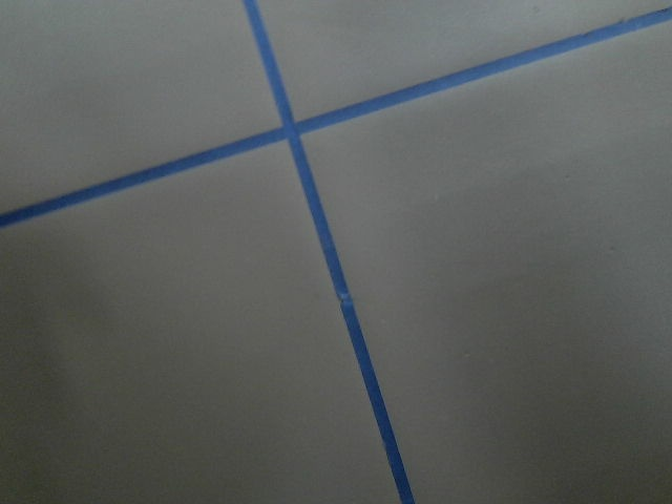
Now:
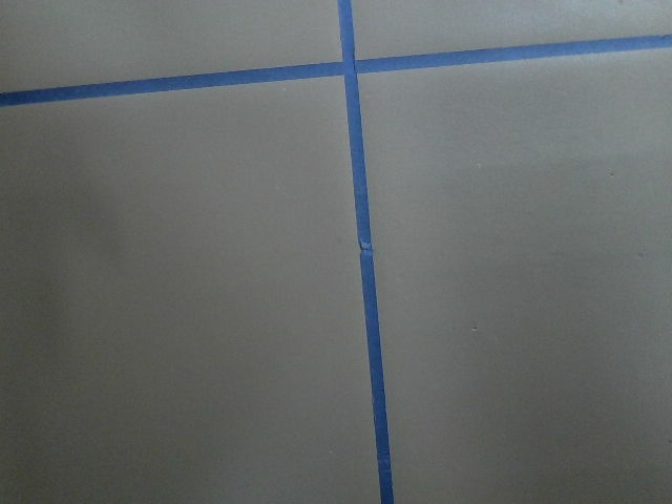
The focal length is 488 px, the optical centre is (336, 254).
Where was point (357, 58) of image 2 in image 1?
[296, 120]
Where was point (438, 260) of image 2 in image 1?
[417, 296]
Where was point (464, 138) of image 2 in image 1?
[415, 173]
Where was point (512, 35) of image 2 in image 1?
[440, 65]
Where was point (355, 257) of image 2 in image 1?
[336, 310]
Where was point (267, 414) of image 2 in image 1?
[284, 480]
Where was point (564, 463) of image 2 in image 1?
[584, 466]
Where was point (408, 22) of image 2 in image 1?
[338, 75]
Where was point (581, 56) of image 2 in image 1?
[510, 70]
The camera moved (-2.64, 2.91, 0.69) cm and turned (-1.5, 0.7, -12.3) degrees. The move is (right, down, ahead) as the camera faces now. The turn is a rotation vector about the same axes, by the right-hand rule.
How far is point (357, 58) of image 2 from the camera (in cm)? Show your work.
Same point in image 1: (296, 120)
Lens distortion: small
Corrected for the turn = (296, 120) rotated by (1.5, -0.7, 12.3) degrees = (321, 100)
Shift in y = 100 − 58 = 42 px
Pixels from centre = 100 − 254 = -154 px
Depth = (focal length × move down − pixels from centre × move ahead) / shift = (488 × 2.91 − (-154) × 0.69) / 42 = (1420.08 − (-106.26)) / 42 = 1526.34 / 42 = 36.3 cm
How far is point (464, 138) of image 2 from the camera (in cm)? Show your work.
Same point in image 1: (415, 173)
Lens distortion: small
Corrected for the turn = (415, 173) rotated by (1.5, -0.7, 12.3) degrees = (426, 178)
Shift in y = 178 − 138 = 40 px
Pixels from centre = 178 − 254 = -76 px
Depth = (focal length × move down − pixels from centre × move ahead) / shift = (488 × 2.91 − (-76) × 0.69) / 40 = (1420.08 − (-52.44)) / 40 = 1472.52 / 40 = 36.8 cm
